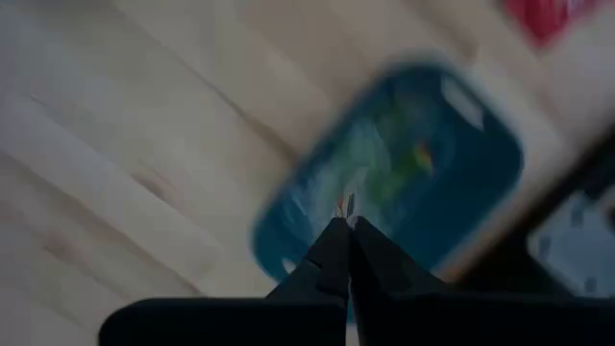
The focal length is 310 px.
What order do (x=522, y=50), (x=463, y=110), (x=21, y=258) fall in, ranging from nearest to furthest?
(x=463, y=110), (x=522, y=50), (x=21, y=258)

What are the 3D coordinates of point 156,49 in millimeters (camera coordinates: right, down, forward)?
(-104, -85, 210)

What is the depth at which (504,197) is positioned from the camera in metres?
0.18

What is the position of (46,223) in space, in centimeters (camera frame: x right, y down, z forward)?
(-20.2, 3.8, 23.8)

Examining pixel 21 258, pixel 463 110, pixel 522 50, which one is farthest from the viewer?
pixel 21 258

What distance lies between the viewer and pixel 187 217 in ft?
0.78

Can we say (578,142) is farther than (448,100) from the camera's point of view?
Yes

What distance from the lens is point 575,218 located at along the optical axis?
8.71 inches

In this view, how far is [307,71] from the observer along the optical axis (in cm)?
21.5

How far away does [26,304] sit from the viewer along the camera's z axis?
9.97 inches

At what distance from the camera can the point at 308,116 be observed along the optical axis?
0.730 feet

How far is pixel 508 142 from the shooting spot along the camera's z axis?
175 mm

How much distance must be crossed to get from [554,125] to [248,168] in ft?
0.74

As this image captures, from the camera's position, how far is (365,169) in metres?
0.21

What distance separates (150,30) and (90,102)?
0.07m

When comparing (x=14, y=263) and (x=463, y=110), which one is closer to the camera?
(x=463, y=110)

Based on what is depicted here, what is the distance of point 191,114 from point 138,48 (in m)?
0.06

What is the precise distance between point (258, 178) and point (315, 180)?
52 millimetres

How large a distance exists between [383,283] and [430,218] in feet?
0.54

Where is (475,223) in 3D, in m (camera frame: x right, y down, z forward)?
(0.098, 0.029, 0.184)

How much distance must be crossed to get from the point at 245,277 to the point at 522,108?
24.5 cm

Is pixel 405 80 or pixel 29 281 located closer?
pixel 405 80

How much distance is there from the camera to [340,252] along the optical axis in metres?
0.08
